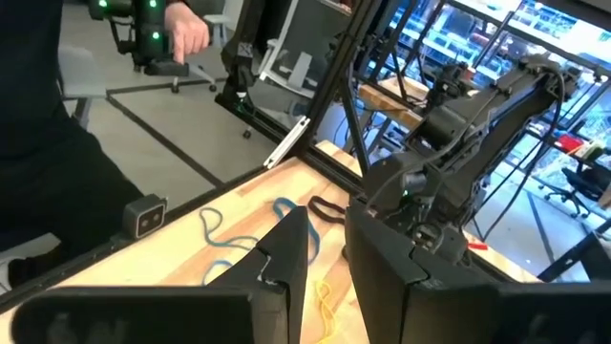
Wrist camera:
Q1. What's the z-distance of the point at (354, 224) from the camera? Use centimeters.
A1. That's 9.6 cm.

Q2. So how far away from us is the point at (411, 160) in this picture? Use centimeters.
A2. I'd estimate 39.7 cm.

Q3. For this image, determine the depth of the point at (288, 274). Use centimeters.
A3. Depth: 6.1 cm.

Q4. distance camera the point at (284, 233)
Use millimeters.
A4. I'd estimate 81 mm.

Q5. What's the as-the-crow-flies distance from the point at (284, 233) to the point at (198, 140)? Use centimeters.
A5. Straight line: 222.8 cm.

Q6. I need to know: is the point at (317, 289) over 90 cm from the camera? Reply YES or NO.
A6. NO

